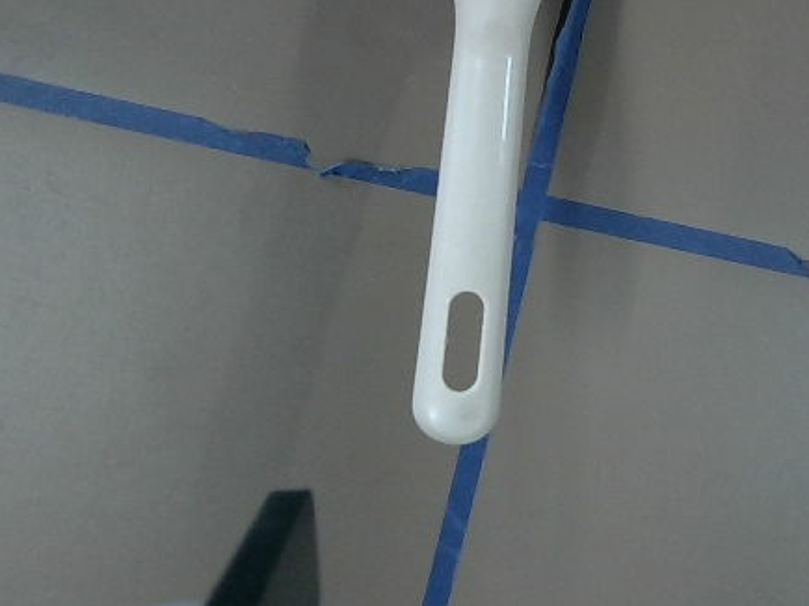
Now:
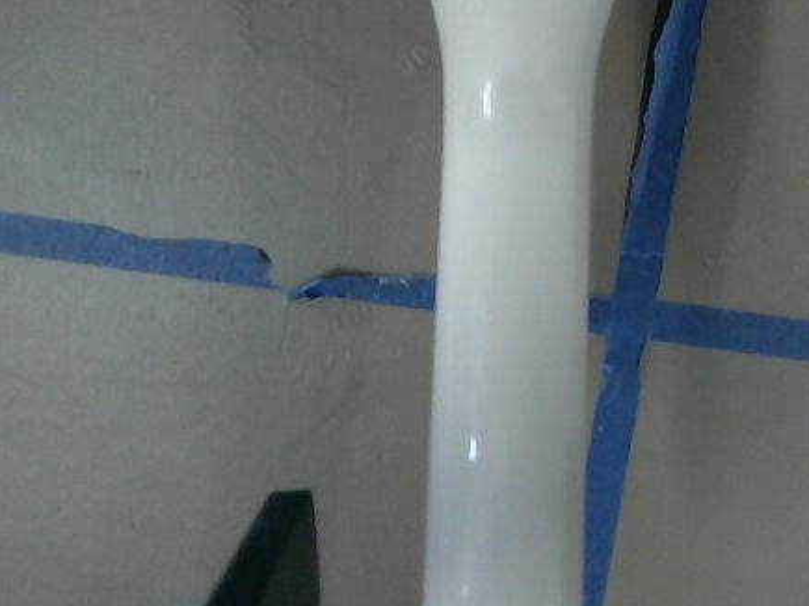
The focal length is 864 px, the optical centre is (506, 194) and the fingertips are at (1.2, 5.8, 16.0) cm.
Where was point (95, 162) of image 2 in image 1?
[204, 77]
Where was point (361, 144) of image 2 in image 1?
[377, 81]
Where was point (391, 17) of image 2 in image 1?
[404, 7]
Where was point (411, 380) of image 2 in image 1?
[390, 236]
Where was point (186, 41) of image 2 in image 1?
[277, 8]
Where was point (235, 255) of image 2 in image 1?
[287, 145]
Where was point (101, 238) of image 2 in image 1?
[200, 126]
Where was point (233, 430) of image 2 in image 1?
[269, 264]
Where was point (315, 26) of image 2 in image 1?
[357, 8]
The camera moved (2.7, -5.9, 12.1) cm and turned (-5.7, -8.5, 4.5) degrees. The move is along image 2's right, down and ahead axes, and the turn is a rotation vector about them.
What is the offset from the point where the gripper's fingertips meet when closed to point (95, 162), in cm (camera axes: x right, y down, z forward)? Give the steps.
In image 1: (204, 77)
Lens distortion: small
Without the rotation = (204, 77) rotated by (5.7, 8.5, -4.5) degrees = (327, 13)
Disparity in x = 327 - 95 = 232 px
Pixels from centre = 327 - 506 = -179 px
Depth = (focal length * move right - pixels from centre * move ahead) / disparity = (864 * 2.7 - (-179) * 12.1) / 232 = (2332.8 - (-2165.9)) / 232 = 4498.7 / 232 = 19.4 cm
Right of the camera = (x - centre x) * depth / focal length = (95 - 506) * 19.4 / 864 = -9.2 cm
Down from the camera = (y - centre y) * depth / focal length = (162 - 194) * 19.4 / 864 = -0.7 cm
Offset = (right, down, depth) - fingertips = (-9.2, -0.7, 19.4) - (1.2, 5.8, 16.0) = (-10.4, -6.5, 3.4) cm
Is that point where the fingertips would close? no
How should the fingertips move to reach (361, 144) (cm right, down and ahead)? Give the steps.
In image 1: (377, 81)
Lens distortion: small
Without the rotation = (377, 81) rotated by (5.7, 8.5, -4.5) degrees = (493, 0)
Disparity in y = 0 - 144 = -144 px
Pixels from centre = 0 - 194 = -194 px
Depth = (focal length * move down - pixels from centre * move ahead) / disparity = (864 * (-5.9) - (-194) * 12.1) / (-144) = (-5097.6 - (-2347.4)) / (-144) = -2750.2 / (-144) = 19.1 cm
Right of the camera = (x - centre x) * depth / focal length = (361 - 506) * 19.1 / 864 = -3.2 cm
Down from the camera = (y - centre y) * depth / focal length = (144 - 194) * 19.1 / 864 = -1.1 cm
Offset = (right, down, depth) - fingertips = (-3.2, -1.1, 19.1) - (1.2, 5.8, 16.0) = (-4.4, -6.9, 3.1) cm
Is that point where the fingertips would close? no
